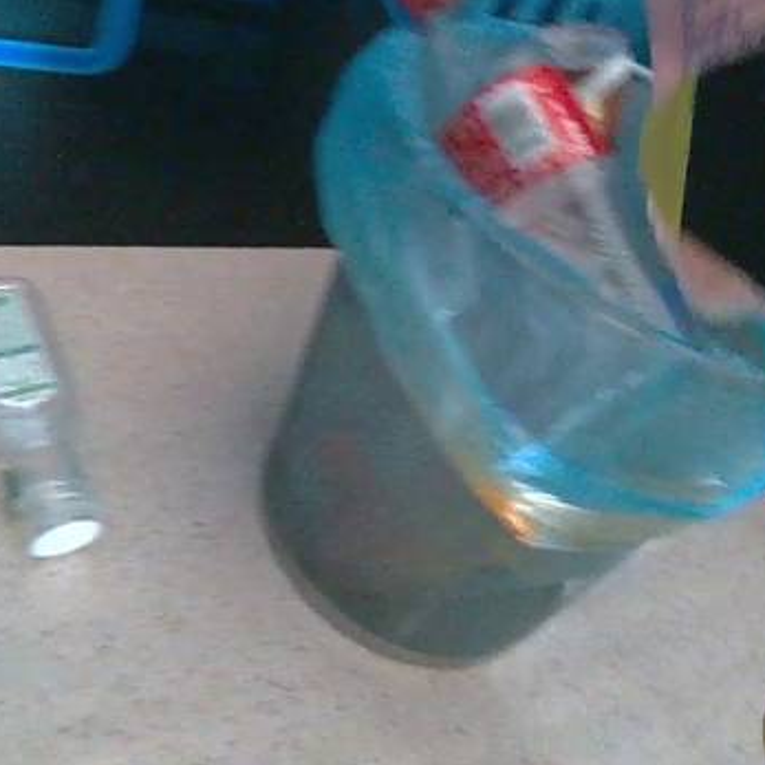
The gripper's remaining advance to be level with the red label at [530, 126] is 29.8 cm.
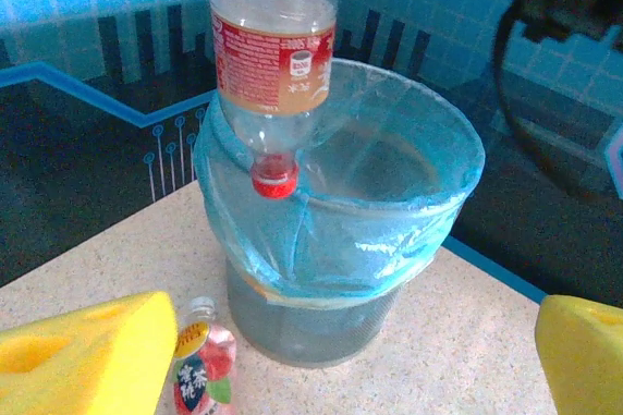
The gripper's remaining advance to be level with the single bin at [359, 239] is 19.2 cm.
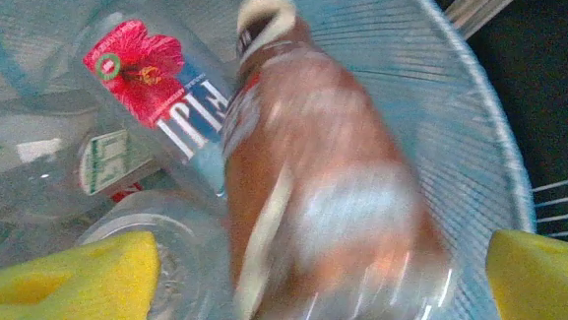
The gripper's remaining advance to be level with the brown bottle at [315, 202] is 2.0 cm.
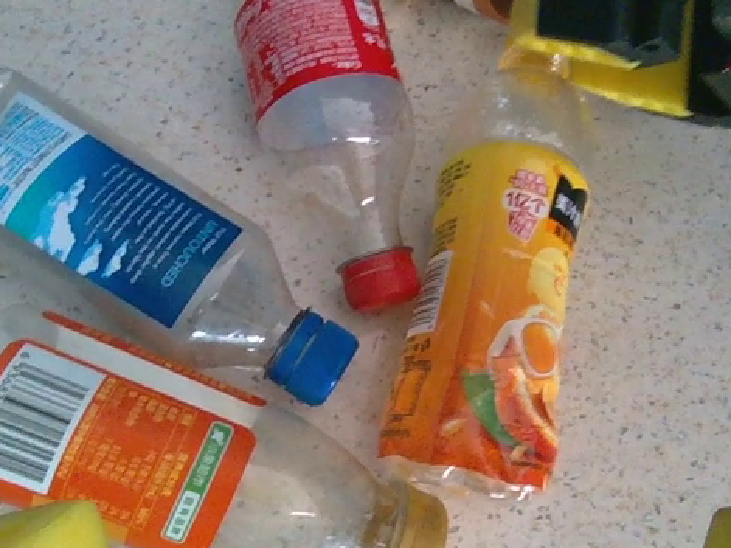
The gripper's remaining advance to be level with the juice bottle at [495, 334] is 11.2 cm.
